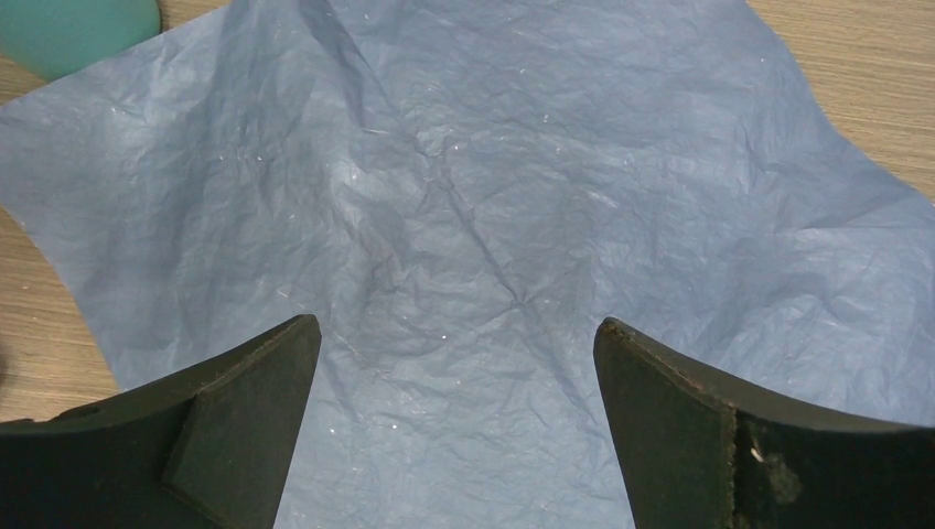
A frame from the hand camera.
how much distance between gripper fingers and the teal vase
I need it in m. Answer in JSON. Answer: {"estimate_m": 0.312}
